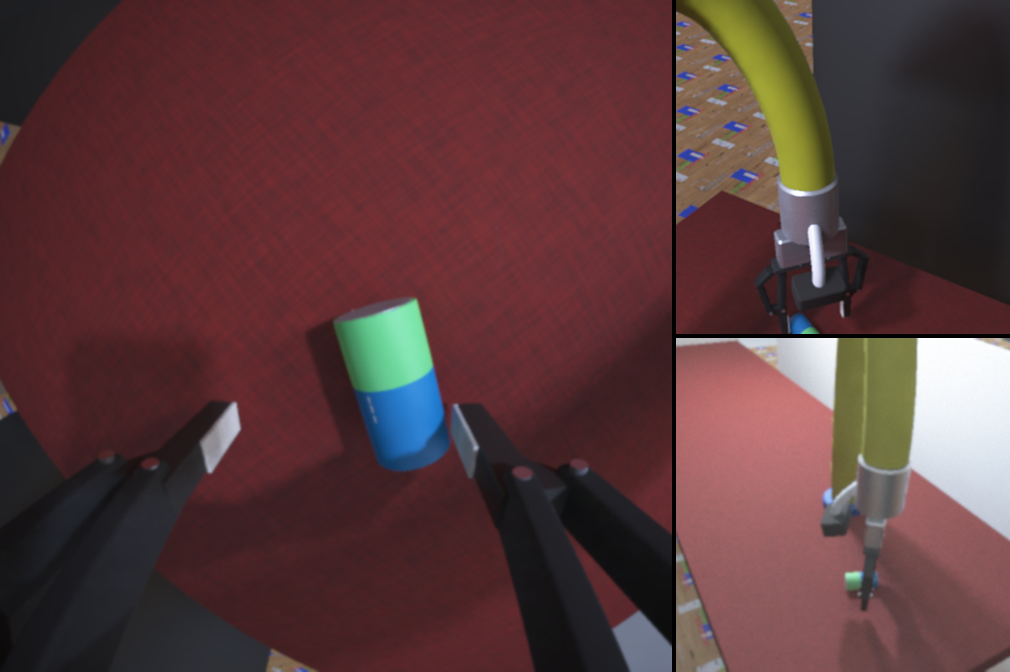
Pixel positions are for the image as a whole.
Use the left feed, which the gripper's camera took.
- Give me the depth of the spot at 387,91.
- 10.1 centimeters or so.
- Give me the depth of the battery at 394,382.
- 9.6 centimeters or so.
- Give me the depth of the spot at 478,63.
- 9.4 centimeters or so.
